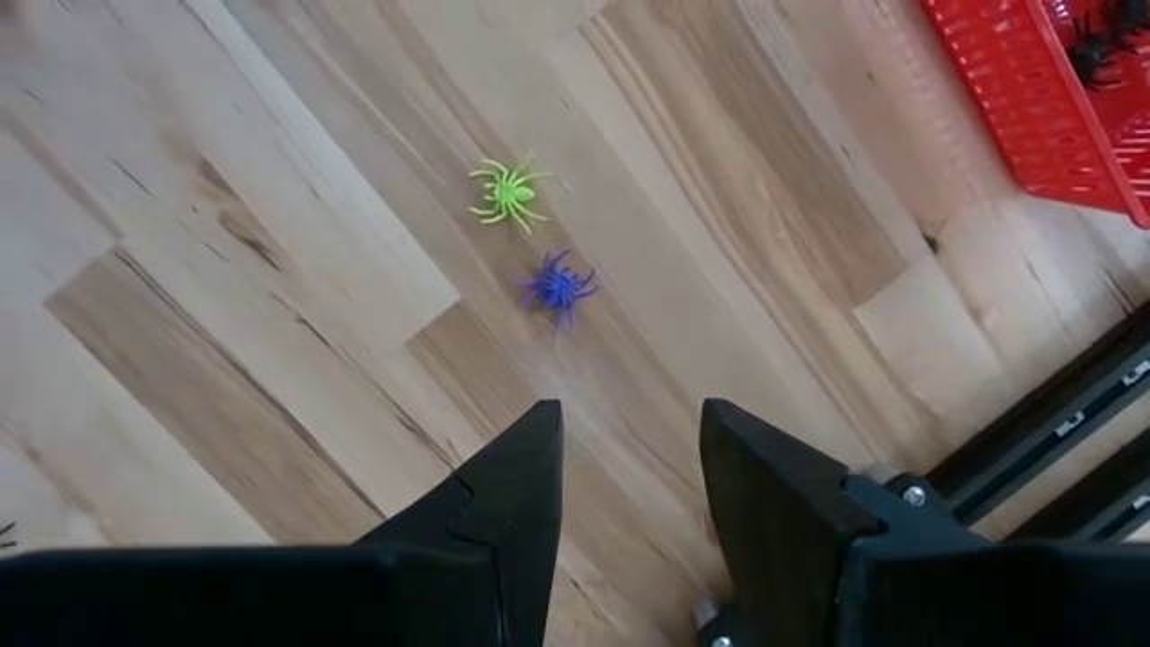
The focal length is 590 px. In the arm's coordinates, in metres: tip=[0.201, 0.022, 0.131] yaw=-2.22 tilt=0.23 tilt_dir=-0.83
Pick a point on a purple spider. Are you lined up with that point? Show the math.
Purple spider: pixel (557, 288)
Going straight down, the gripper lands at: (595, 323)
Offset right in the picture ≈ -0.016 m
Offset up in the picture ≈ 0.016 m
Picture right, in the arm's axes = (cos(yaw), sin(yaw)) = (cos(-2.22), sin(-2.22)) = (-0.605, -0.797)
Picture up, in the arm's axes = (-sin(yaw), cos(yaw)) = (0.797, -0.605)
Move = offset right × picture right + offset up × picture up = -0.016 × (-0.605, -0.797) + 0.016 × (0.797, -0.605) = (0.022, 0.003) m
Goal = tip + move = (0.201, 0.022) + (0.022, 0.003) = (0.223, 0.025) m
Length of the move = √(0.022² + 0.003²) = 0.022 m
Lined up (within 0.02 m)? 0.022 ≥ 0.02, so no
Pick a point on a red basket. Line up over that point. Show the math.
Red basket: pixel (1071, 133)
Going straight down, the gripper lands at: (595, 323)
Offset right in the picture ≈ 0.174 m
Offset up in the picture ≈ 0.075 m
Picture right, in the arm's axes = (cos(yaw), sin(yaw)) = (cos(-2.22), sin(-2.22)) = (-0.605, -0.797)
Picture up, in the arm's axes = (-sin(yaw), cos(yaw)) = (0.797, -0.605)
Move = offset right × picture right + offset up × picture up = 0.174 × (-0.605, -0.797) + 0.075 × (0.797, -0.605) = (-0.045, -0.184) m
Goal = tip + move = (0.201, 0.022) + (-0.045, -0.184) = (0.156, -0.162) m
Length of the move = √((-0.045)² + (-0.184)²) = 0.189 m
Already lined up (within 0.02 m)? 0.189 ≥ 0.02, so no
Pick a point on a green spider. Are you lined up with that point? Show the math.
Green spider: pixel (509, 198)
Going straight down, the gripper lands at: (595, 323)
Offset right in the picture ≈ -0.036 m
Offset up in the picture ≈ 0.053 m
Picture right, in the arm's axes = (cos(yaw), sin(yaw)) = (cos(-2.22), sin(-2.22)) = (-0.605, -0.797)
Picture up, in the arm's axes = (-sin(yaw), cos(yaw)) = (0.797, -0.605)
Move = offset right × picture right + offset up × picture up = -0.036 × (-0.605, -0.797) + 0.053 × (0.797, -0.605) = (0.064, -0.003) m
Goal = tip + move = (0.201, 0.022) + (0.064, -0.003) = (0.265, 0.019) m
Length of the move = √(0.064² + (-0.003)²) = 0.064 m
Lined up (within 0.02 m)? 0.064 ≥ 0.02, so no
